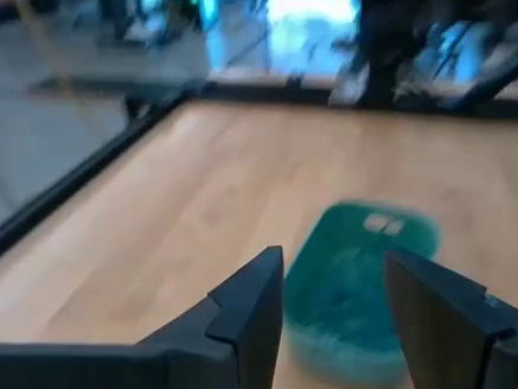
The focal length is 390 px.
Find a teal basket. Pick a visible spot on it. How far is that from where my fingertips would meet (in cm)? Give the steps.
Where the fingertips would meet: pixel (332, 269), depth: about 11.0 cm
Teal basket: pixel (339, 329), depth: about 30.9 cm
Forward = object depth - fingertip depth = 30.9 - 11.0 = 19.9 cm
Right of the fingertips: about 2.4 cm
Down from the fingertips: about 8.3 cm
Total distance = sqrt(forward^2 + right^2 + down^2) = sqrt(19.9^2 + 2.4^2 + 8.3^2) = 21.7 cm
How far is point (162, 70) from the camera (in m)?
3.376
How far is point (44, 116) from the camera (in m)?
2.716
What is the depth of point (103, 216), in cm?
44.9
